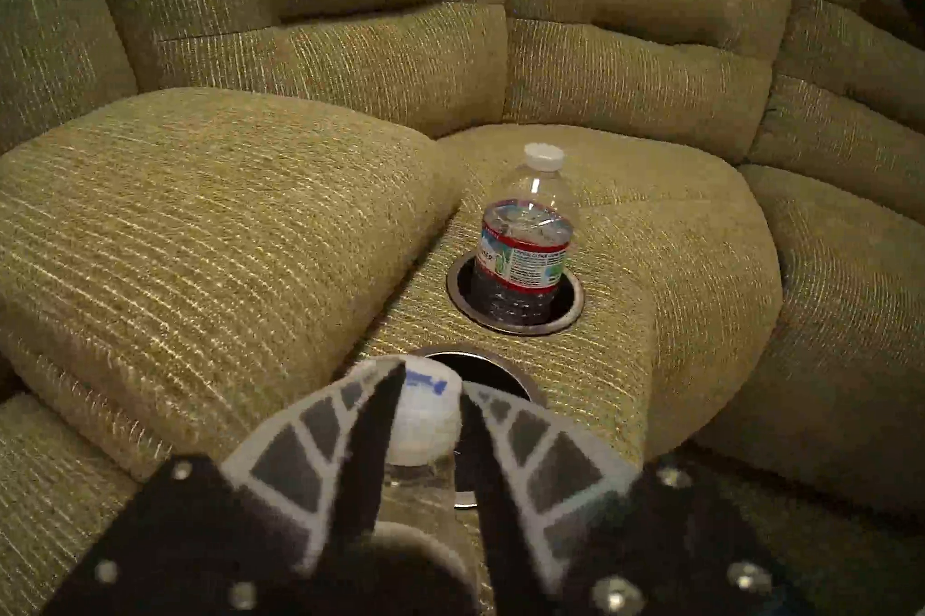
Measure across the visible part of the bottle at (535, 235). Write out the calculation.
Physical span ≈ 6.2 cm
Edge pixels: (482, 220), (569, 245)
Span in the image = √((569 - 482)² + (245 - 220)²) = 91 px
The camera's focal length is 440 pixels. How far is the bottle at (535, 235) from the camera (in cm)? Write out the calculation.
Distance from the camera = focal length × physical span / span in the image = 440 × 6.2 / 91 = 30.0 cm
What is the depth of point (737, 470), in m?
0.783
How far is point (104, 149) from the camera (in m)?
0.293
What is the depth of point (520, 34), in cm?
82.3
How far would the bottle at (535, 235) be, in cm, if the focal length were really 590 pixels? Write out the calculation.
Distance from the camera = focal length × physical span / span in the image = 590 × 6.2 / 91 = 40.2 cm
